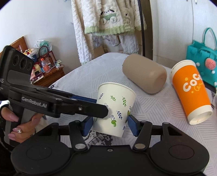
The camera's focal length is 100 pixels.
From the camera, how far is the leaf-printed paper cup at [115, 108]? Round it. approx. 5 in
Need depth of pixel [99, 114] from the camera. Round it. approx. 5 in
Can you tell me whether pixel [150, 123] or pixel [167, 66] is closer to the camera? pixel [150, 123]
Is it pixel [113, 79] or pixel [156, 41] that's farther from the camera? pixel [156, 41]
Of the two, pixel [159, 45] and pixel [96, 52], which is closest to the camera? pixel [159, 45]
